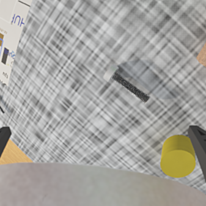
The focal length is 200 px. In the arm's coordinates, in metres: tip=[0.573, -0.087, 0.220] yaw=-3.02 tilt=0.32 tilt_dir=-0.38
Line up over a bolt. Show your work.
Bolt: at (127, 85)
Spot straight below the gripper: (137, 74)
Offset right in the image ~ -0.009 m
Offset up in the image ~ -0.008 m
Image right, in the arm's axes = (cos(yaw), sin(yaw)) = (cos(-3.02), sin(-3.02)) = (-0.993, -0.121)
Image up, in the arm's axes = (-sin(yaw), cos(yaw)) = (0.121, -0.993)
Move = offset right * image right + offset up * image up = -0.009 * (-0.993, -0.121) + (-0.008) * (0.121, -0.993) = (0.008, 0.009) m
Goal = tip + move = (0.573, -0.087) + (0.008, 0.009) = (0.581, -0.078) m
Distance to move = sqrt(0.008**2 + 0.009**2) = 0.012 m
Lined up to begin with (within 0.02 m)? 0.012 < 0.02, so yes
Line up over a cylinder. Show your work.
Cylinder: at (178, 156)
Spot straight below the gripper: (137, 74)
Offset right in the image ~ 0.051 m
Offset up in the image ~ -0.076 m
Image right, in the arm's axes = (cos(yaw), sin(yaw)) = (cos(-3.02), sin(-3.02)) = (-0.993, -0.121)
Image up, in the arm's axes = (-sin(yaw), cos(yaw)) = (0.121, -0.993)
Move = offset right * image right + offset up * image up = 0.051 * (-0.993, -0.121) + (-0.076) * (0.121, -0.993) = (-0.060, 0.069) m
Goal = tip + move = (0.573, -0.087) + (-0.060, 0.069) = (0.513, -0.018) m
Distance to move = sqrt((-0.060)**2 + 0.069**2) = 0.091 m
Lined up to begin with (within 0.02 m)? 0.091 >= 0.02, so no
